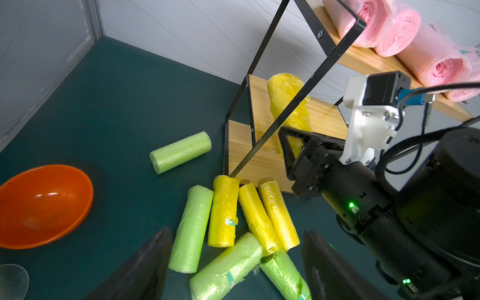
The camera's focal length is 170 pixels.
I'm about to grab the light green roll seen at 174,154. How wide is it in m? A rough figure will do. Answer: 0.05
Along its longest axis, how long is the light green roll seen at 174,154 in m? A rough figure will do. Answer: 0.14
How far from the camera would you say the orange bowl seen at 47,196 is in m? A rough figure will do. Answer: 0.27
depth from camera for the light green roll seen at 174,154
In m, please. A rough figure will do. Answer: 0.37
